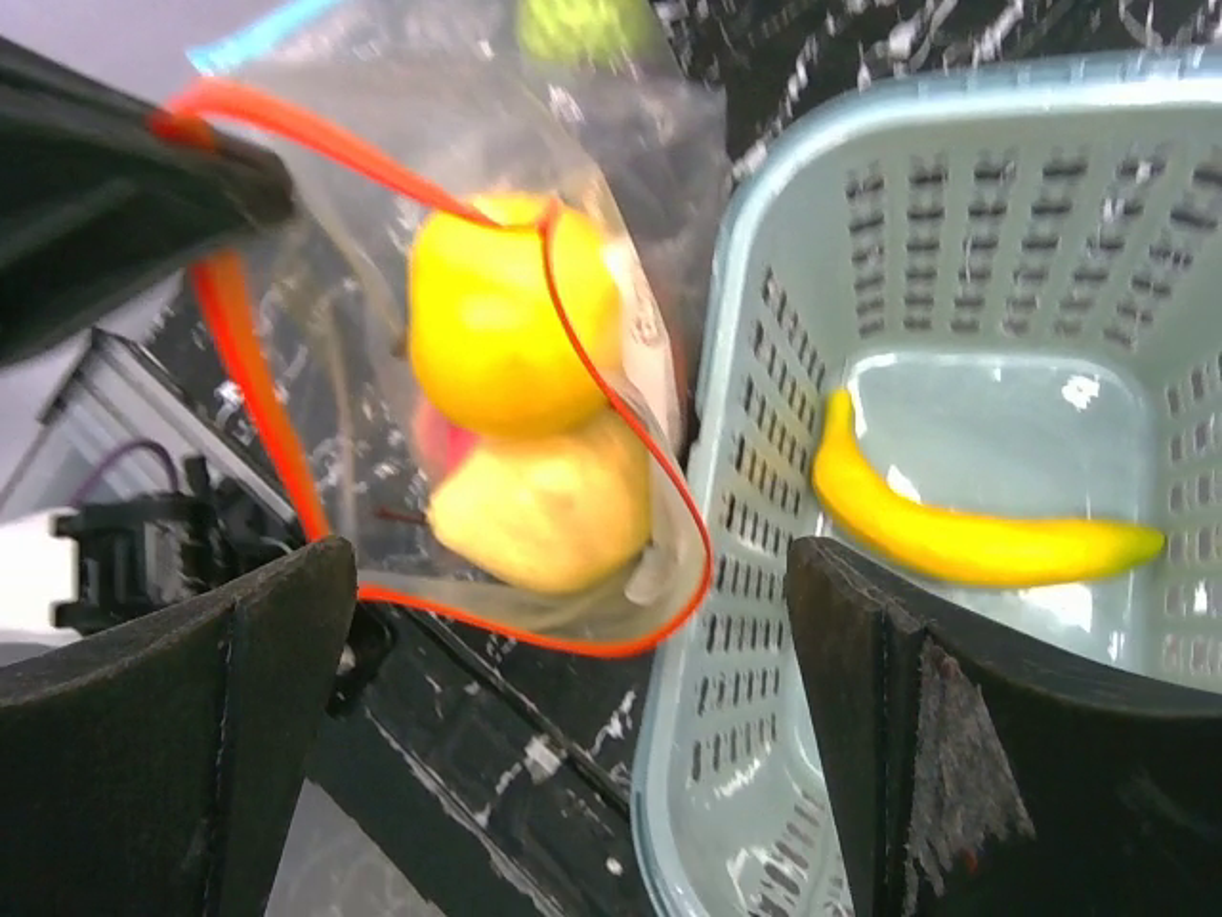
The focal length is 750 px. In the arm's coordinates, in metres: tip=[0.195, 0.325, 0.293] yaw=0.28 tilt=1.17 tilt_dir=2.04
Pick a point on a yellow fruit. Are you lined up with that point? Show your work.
Yellow fruit: pixel (948, 545)
Where the gripper would land if lowered vertically: (716, 596)
Error right in the picture ≈ 0.079 m
Error up in the picture ≈ 0.029 m
Picture right, in the arm's axes = (cos(yaw), sin(yaw)) = (cos(0.28), sin(0.28)) = (0.961, 0.276)
Picture up, in the arm's axes = (-sin(yaw), cos(yaw)) = (-0.276, 0.961)
Move = error right × picture right + error up × picture up = 0.079 × (0.961, 0.276) + 0.029 × (-0.276, 0.961) = (0.068, 0.050) m
Goal = tip + move = (0.195, 0.325) + (0.068, 0.050) = (0.263, 0.375) m
Length of the move = √(0.068² + 0.050²) = 0.084 m
Lined up (within 0.02 m)? 0.084 ≥ 0.02, so no
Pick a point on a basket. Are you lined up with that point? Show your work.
Basket: pixel (978, 249)
Where the gripper would land if lowered vertically: (716, 596)
Error right in the picture ≈ 0.101 m
Error up in the picture ≈ 0.142 m
Picture right, in the arm's axes = (cos(yaw), sin(yaw)) = (cos(0.28), sin(0.28)) = (0.961, 0.276)
Picture up, in the arm's axes = (-sin(yaw), cos(yaw)) = (-0.276, 0.961)
Move = error right × picture right + error up × picture up = 0.101 × (0.961, 0.276) + 0.142 × (-0.276, 0.961) = (0.058, 0.164) m
Goal = tip + move = (0.195, 0.325) + (0.058, 0.164) = (0.253, 0.489) m
Length of the move = √(0.058² + 0.164²) = 0.174 m
Lined up (within 0.02 m)? 0.174 ≥ 0.02, so no
